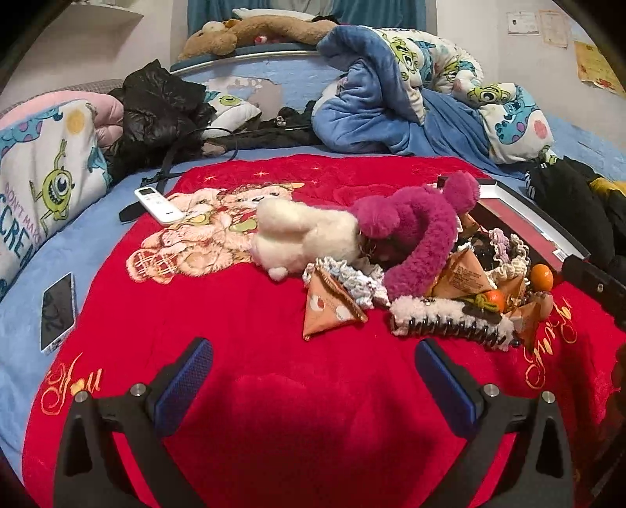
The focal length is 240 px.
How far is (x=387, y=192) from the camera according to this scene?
1.458 feet

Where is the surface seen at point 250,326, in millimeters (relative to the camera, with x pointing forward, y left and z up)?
(192, 53, -49)

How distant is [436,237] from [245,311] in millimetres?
170

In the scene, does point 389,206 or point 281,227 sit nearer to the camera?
point 389,206

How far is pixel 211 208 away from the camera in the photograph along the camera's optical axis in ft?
1.232

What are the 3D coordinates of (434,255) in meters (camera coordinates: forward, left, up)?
(0.168, -0.093, 0.010)

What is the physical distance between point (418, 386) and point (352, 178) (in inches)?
18.05

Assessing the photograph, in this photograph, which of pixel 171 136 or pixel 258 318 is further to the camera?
pixel 171 136

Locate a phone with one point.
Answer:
(58, 312)

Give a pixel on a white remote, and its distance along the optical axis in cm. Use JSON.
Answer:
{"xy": [158, 205], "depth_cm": 36.4}

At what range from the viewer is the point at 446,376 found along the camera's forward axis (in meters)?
0.074

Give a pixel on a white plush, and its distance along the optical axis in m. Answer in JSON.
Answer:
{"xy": [305, 234], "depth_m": 0.201}

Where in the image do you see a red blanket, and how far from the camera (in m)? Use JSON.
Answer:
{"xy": [242, 312], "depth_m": 0.202}

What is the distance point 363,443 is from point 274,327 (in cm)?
11.5

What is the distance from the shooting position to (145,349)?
0.522 ft

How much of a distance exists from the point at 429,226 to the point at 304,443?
18.2 cm

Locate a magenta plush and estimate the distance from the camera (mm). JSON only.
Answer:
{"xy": [414, 230], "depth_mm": 197}

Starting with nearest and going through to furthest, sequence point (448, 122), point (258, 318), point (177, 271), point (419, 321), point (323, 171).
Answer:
1. point (419, 321)
2. point (258, 318)
3. point (177, 271)
4. point (323, 171)
5. point (448, 122)

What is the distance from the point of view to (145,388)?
0.062 metres

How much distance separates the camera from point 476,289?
0.169 m

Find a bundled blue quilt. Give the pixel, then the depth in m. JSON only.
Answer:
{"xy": [411, 101], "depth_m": 0.641}

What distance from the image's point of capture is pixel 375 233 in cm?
17.2

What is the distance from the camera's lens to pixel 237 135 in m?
0.850
